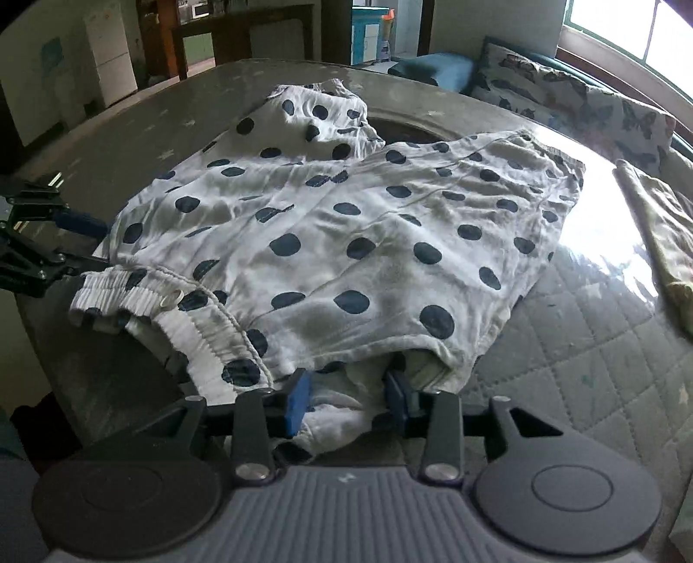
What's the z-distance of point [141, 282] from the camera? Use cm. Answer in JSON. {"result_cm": 15.9}
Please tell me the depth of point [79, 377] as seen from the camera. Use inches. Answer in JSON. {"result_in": 6.5}
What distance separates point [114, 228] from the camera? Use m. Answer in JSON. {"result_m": 0.214}
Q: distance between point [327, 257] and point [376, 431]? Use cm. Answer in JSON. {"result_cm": 11.8}
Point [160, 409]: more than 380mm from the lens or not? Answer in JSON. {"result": false}
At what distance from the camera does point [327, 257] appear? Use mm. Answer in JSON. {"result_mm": 212}
